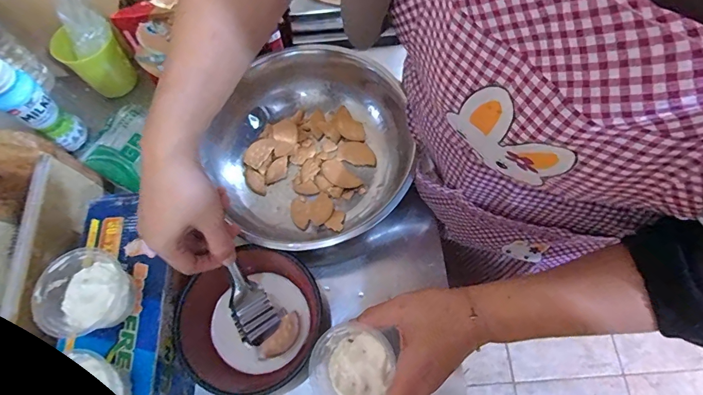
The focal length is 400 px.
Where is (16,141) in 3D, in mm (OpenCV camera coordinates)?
(-340, -57, 406)

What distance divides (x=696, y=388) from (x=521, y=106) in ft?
4.621

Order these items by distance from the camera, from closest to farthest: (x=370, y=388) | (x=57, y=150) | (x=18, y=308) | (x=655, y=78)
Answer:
(x=655, y=78), (x=370, y=388), (x=18, y=308), (x=57, y=150)

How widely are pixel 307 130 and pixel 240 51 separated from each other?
0.774 ft

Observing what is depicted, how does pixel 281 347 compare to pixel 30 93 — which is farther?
pixel 30 93

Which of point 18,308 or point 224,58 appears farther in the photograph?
point 18,308

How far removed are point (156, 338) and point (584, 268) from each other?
0.367 meters

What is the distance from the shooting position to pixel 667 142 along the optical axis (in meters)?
0.157

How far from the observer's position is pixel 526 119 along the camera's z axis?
18.8 cm

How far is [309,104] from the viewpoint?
53.8 centimetres

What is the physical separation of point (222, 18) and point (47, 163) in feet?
0.913

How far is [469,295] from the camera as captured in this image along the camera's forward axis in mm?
321

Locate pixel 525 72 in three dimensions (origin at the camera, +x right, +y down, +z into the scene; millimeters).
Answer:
(77, -55, 176)

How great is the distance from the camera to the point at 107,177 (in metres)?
0.519

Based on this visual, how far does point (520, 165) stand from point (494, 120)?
38 millimetres

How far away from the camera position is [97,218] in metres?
0.415

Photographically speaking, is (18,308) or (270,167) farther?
(270,167)

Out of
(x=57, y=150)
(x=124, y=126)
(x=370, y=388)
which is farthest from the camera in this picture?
(x=124, y=126)

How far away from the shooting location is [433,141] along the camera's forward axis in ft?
1.280

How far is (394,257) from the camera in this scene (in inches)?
19.13

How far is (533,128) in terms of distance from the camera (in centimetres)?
18.6

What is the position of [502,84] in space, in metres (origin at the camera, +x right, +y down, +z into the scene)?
(0.072, -0.054, 0.190)

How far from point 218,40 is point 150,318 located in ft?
0.843
